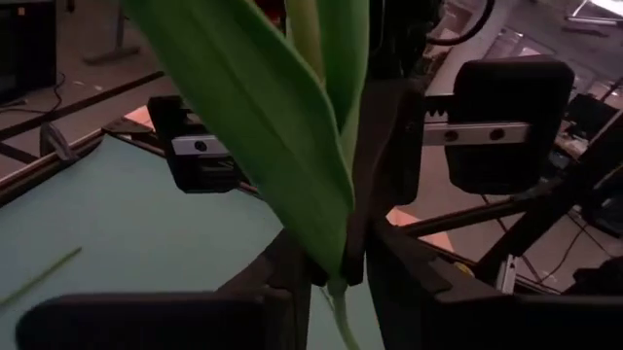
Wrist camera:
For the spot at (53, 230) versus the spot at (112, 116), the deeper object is the spot at (112, 116).
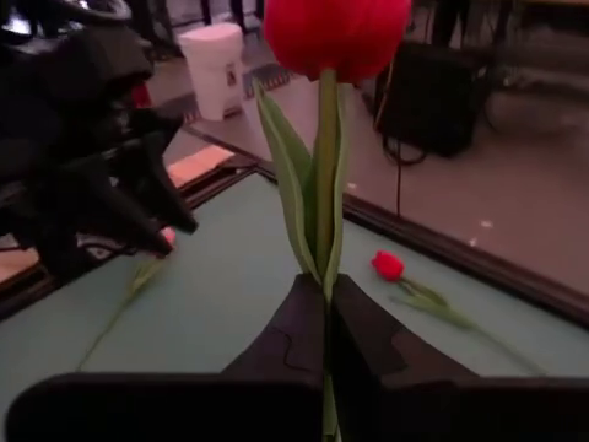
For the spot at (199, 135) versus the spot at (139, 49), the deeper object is the spot at (199, 135).
